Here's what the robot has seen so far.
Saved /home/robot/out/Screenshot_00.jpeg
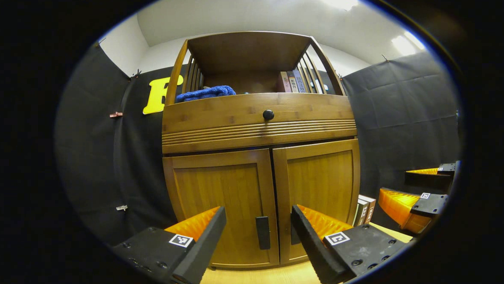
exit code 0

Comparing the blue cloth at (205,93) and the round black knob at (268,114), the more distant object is the blue cloth.
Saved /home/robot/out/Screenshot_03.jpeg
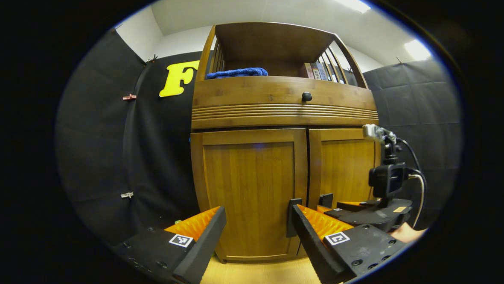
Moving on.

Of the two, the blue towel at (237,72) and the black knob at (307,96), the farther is the blue towel.
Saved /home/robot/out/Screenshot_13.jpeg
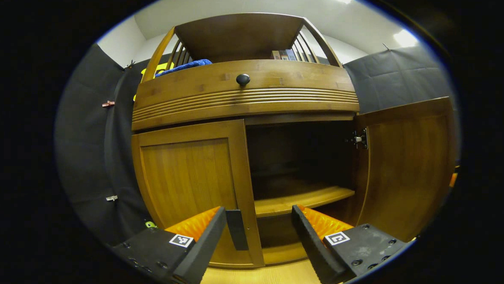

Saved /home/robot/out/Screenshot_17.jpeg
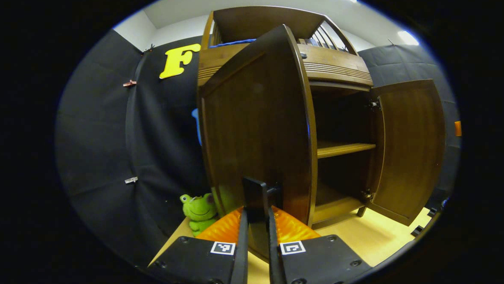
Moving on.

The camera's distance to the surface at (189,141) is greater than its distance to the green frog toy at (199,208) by 30.9cm.
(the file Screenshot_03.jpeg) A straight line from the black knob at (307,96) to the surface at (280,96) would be 6.6cm long.
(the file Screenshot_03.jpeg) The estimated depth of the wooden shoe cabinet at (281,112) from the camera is 31.4cm.
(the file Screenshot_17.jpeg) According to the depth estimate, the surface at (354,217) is 38.9cm from the camera.
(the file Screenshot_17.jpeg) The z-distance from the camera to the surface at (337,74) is 29.8cm.
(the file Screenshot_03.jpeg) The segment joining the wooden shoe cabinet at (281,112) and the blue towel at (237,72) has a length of 20.4cm.
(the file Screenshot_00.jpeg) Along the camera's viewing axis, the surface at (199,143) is 31.7cm out.
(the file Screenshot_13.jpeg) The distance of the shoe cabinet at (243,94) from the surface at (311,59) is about 47.1cm.
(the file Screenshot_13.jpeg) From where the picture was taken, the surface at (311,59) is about 46.4cm away.
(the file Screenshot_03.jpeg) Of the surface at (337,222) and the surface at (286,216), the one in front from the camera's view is the surface at (337,222).
